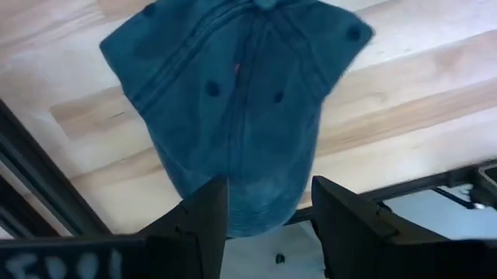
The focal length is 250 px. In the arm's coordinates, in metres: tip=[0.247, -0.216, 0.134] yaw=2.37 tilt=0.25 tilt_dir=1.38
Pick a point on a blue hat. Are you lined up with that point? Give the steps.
Blue hat: pixel (228, 66)
Spot straight below the gripper: (240, 80)
Gap right in the image ≈ -0.013 m
Gap up in the image ≈ 0.028 m
Image right, in the arm's axes = (cos(yaw), sin(yaw)) = (cos(2.37), sin(2.37)) = (-0.717, 0.697)
Image up, in the arm's axes = (-sin(yaw), cos(yaw)) = (-0.697, -0.717)
Move = gap right · image right + gap up · image up = -0.013 · (-0.717, 0.697) + 0.028 · (-0.697, -0.717) = (-0.010, -0.029) m
Goal = tip + move = (0.247, -0.216) + (-0.010, -0.029) = (0.237, -0.245) m
Length of the move = √((-0.010)² + (-0.029)²) = 0.031 m
Lined up (within 0.02 m)? 0.031 ≥ 0.02, so no
